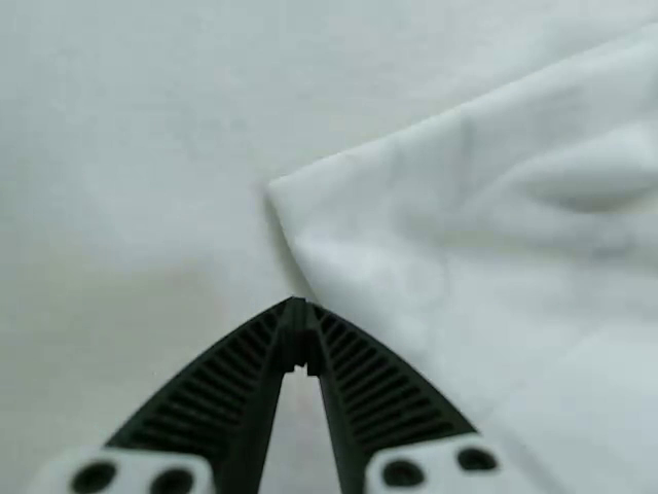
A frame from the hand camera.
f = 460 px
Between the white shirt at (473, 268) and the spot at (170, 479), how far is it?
Around 5.2 inches.
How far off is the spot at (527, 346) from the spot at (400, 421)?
Around 4.3 inches.
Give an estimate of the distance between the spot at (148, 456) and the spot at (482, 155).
Around 5.6 inches.
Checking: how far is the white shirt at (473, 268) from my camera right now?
Around 6.8 inches.
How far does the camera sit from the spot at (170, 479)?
Around 2.9 inches.
